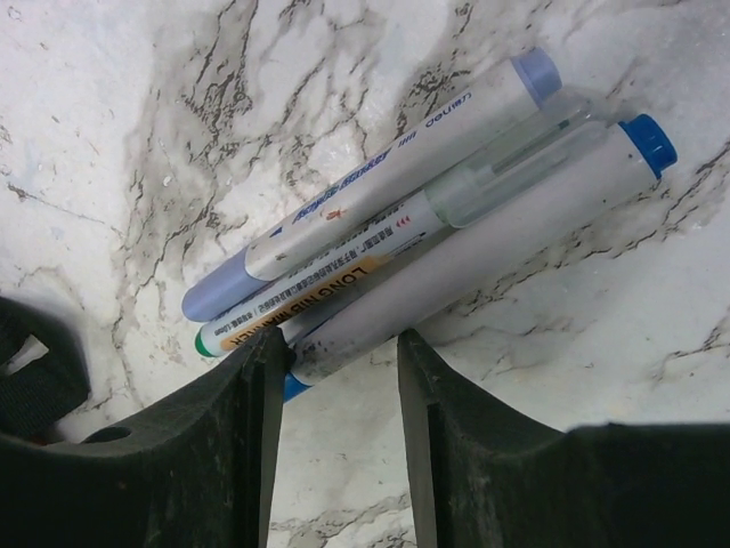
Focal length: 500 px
How far forward, along the gripper's axis, is the black strap seen at [18, 402] from the tips of the jaws (cm)? Digits only.
Answer: 0.6
Relative to the TCP, is the black strap seen at [18, 402] off to the right?
Answer: no
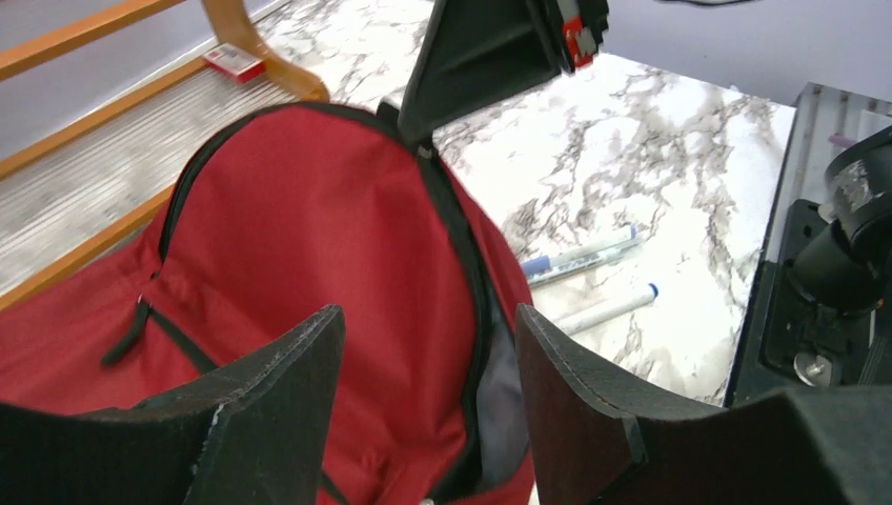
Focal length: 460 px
How far forward, along the gripper's axis, is the bag seen at [320, 215] from the tips of the jaws (cm)? Digits only.
Answer: 12.5
Relative to the TCP, is the bag seen at [320, 215] off to the right?
Answer: no
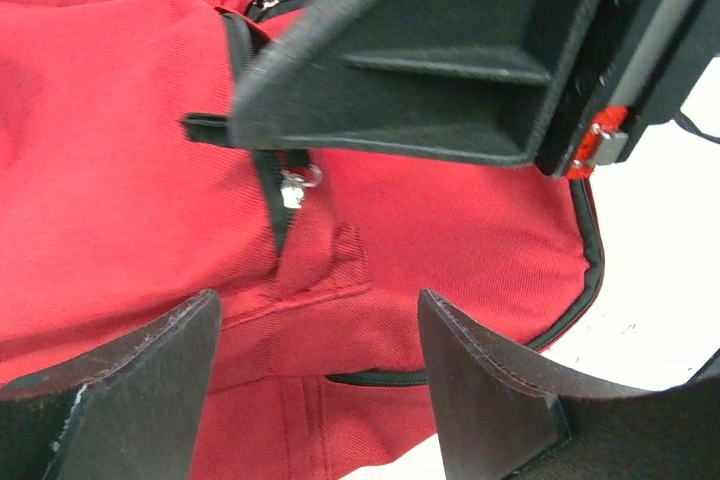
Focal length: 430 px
How far forward, along the gripper's axis, is the bag seen at [89, 217] from the tips of the jaws (cm)? Digits only.
Answer: 4.2
Relative to the TCP, is the bag seen at [89, 217] off to the right?
Answer: no
